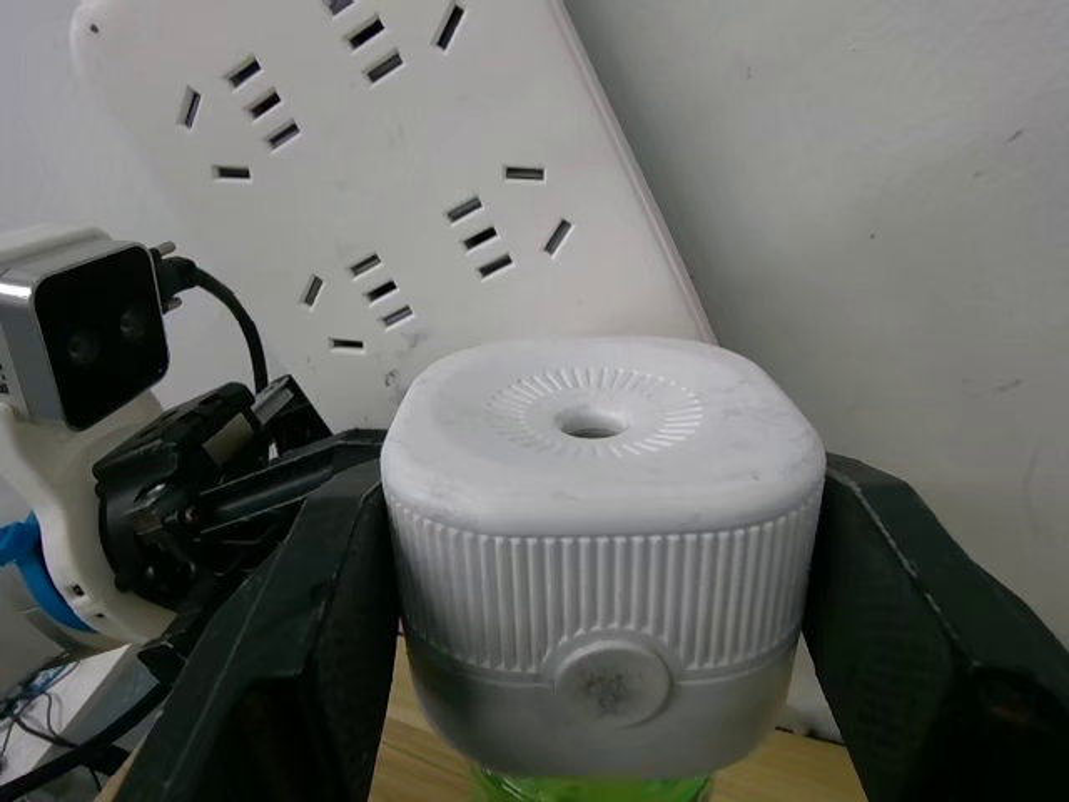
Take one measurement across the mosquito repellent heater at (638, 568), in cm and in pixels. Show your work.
Real size ≈ 4.9 cm
Endpoints: (398, 568), (809, 568)
Size in the image = 809 - 398 = 411 px
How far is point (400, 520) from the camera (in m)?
0.077
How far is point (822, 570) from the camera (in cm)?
8.2
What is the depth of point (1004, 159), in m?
0.161
